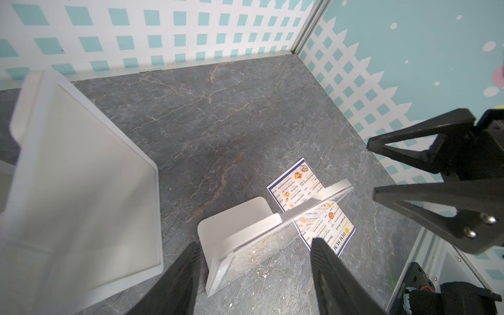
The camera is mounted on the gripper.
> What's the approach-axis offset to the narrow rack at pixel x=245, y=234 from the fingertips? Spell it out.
thirty-six millimetres
